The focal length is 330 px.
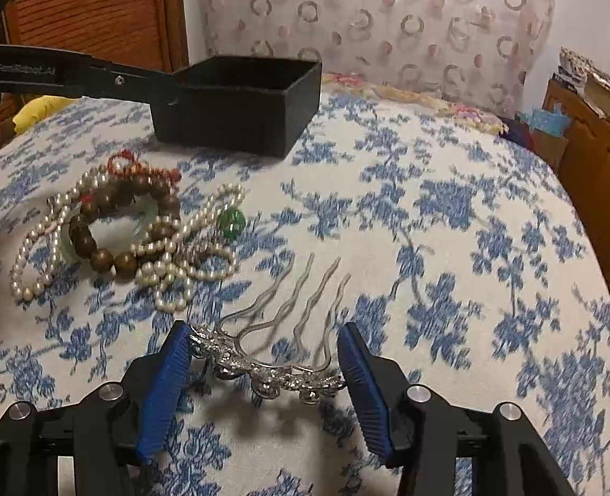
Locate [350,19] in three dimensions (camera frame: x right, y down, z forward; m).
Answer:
(0.328, -1.411, 1.652)

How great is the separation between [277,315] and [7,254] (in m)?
0.201

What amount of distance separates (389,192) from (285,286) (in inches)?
4.47

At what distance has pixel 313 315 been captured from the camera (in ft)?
0.510

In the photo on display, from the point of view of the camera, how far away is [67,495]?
0.248ft

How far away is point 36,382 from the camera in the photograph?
0.108m

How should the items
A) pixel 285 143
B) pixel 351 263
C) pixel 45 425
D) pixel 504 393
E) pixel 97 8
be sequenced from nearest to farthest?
pixel 45 425 < pixel 504 393 < pixel 351 263 < pixel 285 143 < pixel 97 8

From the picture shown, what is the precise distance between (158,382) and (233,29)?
2.404 m

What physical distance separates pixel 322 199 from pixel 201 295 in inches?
4.17

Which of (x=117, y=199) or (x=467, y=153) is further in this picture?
(x=467, y=153)

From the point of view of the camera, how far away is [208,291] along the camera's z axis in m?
0.160

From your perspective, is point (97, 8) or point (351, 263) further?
point (97, 8)

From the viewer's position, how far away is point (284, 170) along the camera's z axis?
245 millimetres

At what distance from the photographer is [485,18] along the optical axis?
1.364 meters

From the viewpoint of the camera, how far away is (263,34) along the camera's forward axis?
1.844 meters

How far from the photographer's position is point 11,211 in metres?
0.195

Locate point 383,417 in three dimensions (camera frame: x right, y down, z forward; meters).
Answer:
(0.020, 0.041, 0.070)

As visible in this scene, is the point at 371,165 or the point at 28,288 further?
the point at 371,165

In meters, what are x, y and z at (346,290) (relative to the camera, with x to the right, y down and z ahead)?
(0.021, 0.022, 0.167)

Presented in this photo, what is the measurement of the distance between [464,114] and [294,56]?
4.194ft

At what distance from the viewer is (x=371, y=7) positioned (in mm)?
1565

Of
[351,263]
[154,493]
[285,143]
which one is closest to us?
[154,493]

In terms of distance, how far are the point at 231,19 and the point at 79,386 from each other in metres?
2.383
